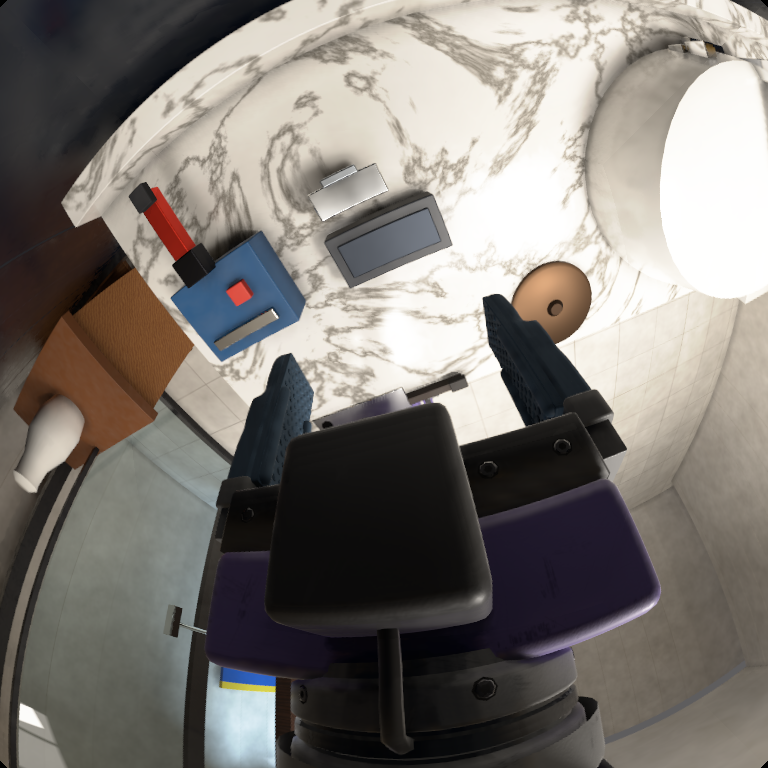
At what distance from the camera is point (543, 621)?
1.53 inches

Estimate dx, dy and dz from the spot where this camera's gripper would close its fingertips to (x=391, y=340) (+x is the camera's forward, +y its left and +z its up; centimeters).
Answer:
(33.1, -0.8, 4.8)

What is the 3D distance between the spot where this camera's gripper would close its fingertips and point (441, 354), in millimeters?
364

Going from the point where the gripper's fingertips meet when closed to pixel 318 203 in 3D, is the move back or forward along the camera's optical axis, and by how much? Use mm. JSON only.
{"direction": "forward", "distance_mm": 144}

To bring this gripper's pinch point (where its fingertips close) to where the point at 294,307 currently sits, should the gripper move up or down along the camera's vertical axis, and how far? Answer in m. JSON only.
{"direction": "up", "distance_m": 0.078}

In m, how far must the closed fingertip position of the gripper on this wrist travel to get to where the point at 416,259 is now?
0.256

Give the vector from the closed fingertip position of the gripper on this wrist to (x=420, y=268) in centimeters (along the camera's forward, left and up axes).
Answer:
(26.0, -4.5, 13.8)

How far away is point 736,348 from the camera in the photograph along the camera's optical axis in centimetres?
140.4

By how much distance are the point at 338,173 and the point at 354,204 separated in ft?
0.129

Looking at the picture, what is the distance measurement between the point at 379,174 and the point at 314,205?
0.076m

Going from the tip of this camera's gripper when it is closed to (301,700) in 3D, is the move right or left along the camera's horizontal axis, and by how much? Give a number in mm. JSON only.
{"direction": "left", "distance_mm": 19}

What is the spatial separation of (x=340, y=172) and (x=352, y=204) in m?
0.039

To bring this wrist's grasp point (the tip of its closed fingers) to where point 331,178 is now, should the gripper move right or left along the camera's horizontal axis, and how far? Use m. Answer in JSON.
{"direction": "left", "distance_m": 0.057}

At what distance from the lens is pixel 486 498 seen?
0.201ft

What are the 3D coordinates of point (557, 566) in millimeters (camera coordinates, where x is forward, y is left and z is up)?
(45, -31, -32)

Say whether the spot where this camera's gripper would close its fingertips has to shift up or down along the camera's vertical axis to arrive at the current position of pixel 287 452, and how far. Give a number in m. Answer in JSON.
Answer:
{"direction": "down", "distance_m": 0.031}

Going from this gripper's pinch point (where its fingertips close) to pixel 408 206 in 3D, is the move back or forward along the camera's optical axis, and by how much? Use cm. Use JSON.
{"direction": "forward", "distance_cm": 17.3}

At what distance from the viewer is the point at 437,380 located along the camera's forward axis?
543mm

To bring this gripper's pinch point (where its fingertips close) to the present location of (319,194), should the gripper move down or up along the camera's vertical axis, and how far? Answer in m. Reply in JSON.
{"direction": "up", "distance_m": 0.180}

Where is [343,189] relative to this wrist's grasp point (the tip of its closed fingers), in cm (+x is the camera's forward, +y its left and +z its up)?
(13.7, 4.6, 18.4)
